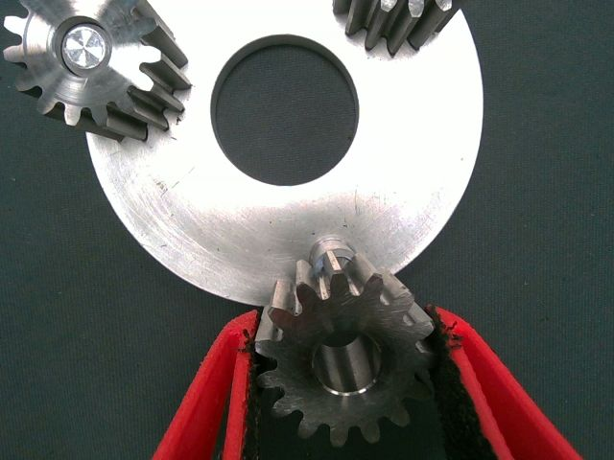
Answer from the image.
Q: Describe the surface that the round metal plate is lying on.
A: It is a dark, greenish-black surface with a fine, fabric-like texture.
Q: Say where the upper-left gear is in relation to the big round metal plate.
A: On top of the plate
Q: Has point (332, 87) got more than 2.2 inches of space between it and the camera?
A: Yes.
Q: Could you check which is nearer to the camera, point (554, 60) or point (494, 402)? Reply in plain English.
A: The closer one is point (494, 402).
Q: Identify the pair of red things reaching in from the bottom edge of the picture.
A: They are the fingers of a gripper.
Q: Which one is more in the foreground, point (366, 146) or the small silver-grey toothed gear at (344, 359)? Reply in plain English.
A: The small silver-grey toothed gear at (344, 359) sits closer.
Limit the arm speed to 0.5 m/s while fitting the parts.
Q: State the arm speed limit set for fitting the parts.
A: The arm speed limit is 0.5 m/s.
